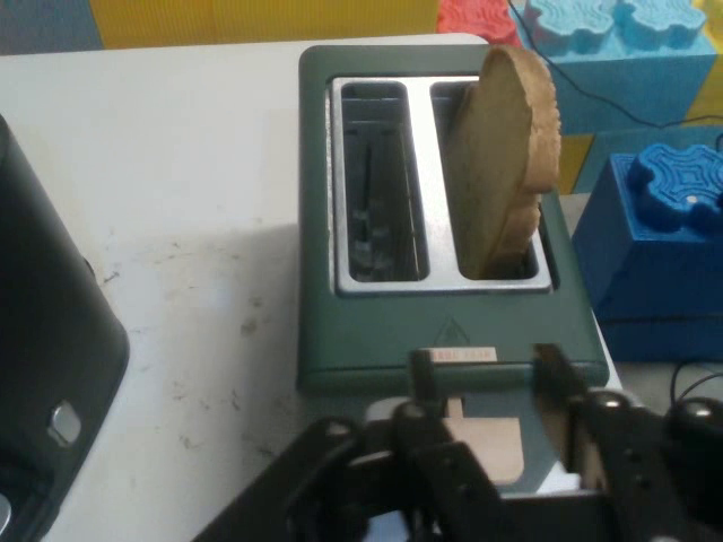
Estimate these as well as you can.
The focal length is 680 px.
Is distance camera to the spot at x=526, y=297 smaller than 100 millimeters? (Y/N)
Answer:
N.
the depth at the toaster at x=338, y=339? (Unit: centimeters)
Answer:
27.4 centimeters.
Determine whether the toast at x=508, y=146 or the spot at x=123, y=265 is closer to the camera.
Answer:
The toast at x=508, y=146.
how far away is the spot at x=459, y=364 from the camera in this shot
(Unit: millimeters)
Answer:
270 millimeters.
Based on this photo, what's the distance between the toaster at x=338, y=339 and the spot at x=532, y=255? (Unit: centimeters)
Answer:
9.8 centimeters.
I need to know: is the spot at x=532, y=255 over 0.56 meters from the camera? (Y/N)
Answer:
N.
